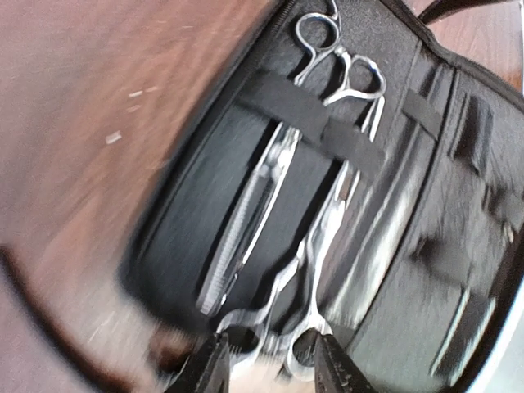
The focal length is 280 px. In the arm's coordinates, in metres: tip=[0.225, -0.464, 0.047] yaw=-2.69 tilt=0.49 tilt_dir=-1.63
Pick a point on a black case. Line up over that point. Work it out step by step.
Black case: at (434, 225)
Where the gripper would land: (255, 317)
Error right in the image ≈ 0.097 m
Error up in the image ≈ 0.043 m
Image right, in the arm's axes = (cos(yaw), sin(yaw)) = (cos(-2.69), sin(-2.69)) = (-0.900, -0.436)
Image up, in the arm's axes = (-sin(yaw), cos(yaw)) = (0.436, -0.900)
Move = error right × image right + error up × image up = 0.097 × (-0.900, -0.436) + 0.043 × (0.436, -0.900) = (-0.069, -0.081) m
New position = tip + move = (0.225, -0.464) + (-0.069, -0.081) = (0.156, -0.545) m
Length of the move = √((-0.069)² + (-0.081)²) = 0.106 m
Already lined up (within 0.02 m)? 0.106 ≥ 0.02, so no
